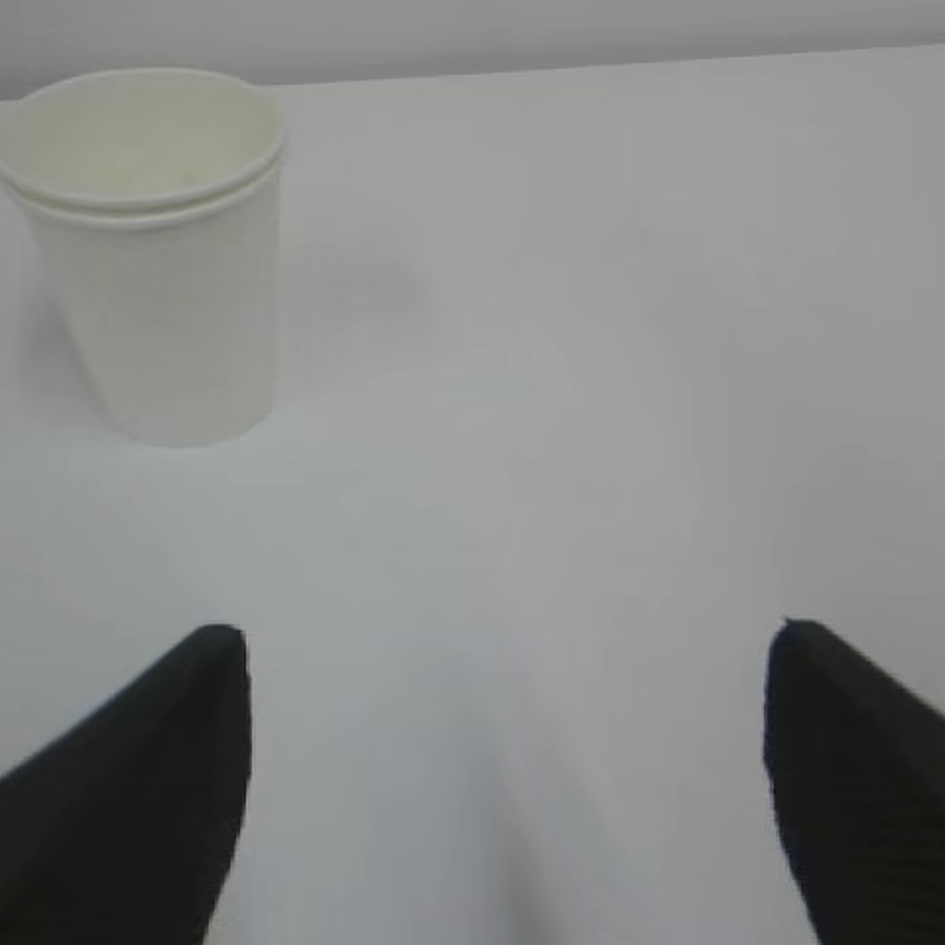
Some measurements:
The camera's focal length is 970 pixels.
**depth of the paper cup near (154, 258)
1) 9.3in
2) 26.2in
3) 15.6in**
1

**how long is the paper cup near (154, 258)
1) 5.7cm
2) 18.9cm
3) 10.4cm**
3

